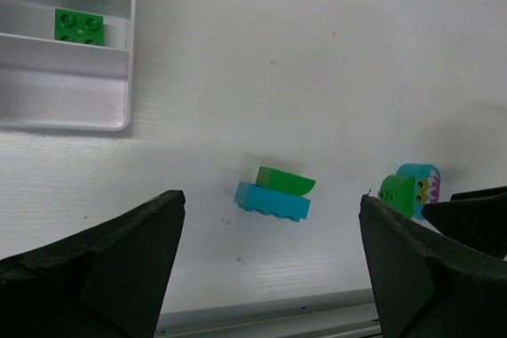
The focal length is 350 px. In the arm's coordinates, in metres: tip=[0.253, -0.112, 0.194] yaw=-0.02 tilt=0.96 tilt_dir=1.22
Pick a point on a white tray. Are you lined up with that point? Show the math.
White tray: pixel (67, 115)
Where the gripper would land if it went straight down: (195, 180)
Offset right in the image ~ -0.101 m
Offset up in the image ~ 0.053 m
Image right, in the arm's axes = (cos(yaw), sin(yaw)) = (cos(-0.02), sin(-0.02)) = (1.000, -0.020)
Image up, in the arm's axes = (-sin(yaw), cos(yaw)) = (0.020, 1.000)
Move = offset right * image right + offset up * image up = -0.101 * (1.000, -0.020) + 0.053 * (0.020, 1.000) = (-0.100, 0.055) m
Target = tip + move = (0.253, -0.112) + (-0.100, 0.055) = (0.153, -0.057) m
Distance to move = sqrt((-0.100)**2 + 0.055**2) = 0.114 m
Lined up (within 0.02 m)? 0.114 >= 0.02, so no
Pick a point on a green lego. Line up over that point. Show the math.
Green lego: pixel (78, 25)
Where the gripper would land if it went straight down: (195, 180)
Offset right in the image ~ -0.091 m
Offset up in the image ~ 0.118 m
Image right, in the arm's axes = (cos(yaw), sin(yaw)) = (cos(-0.02), sin(-0.02)) = (1.000, -0.020)
Image up, in the arm's axes = (-sin(yaw), cos(yaw)) = (0.020, 1.000)
Move = offset right * image right + offset up * image up = -0.091 * (1.000, -0.020) + 0.118 * (0.020, 1.000) = (-0.089, 0.120) m
Target = tip + move = (0.253, -0.112) + (-0.089, 0.120) = (0.164, 0.008) m
Distance to move = sqrt((-0.089)**2 + 0.120**2) = 0.149 m
Lined up already (within 0.02 m)? 0.149 >= 0.02, so no
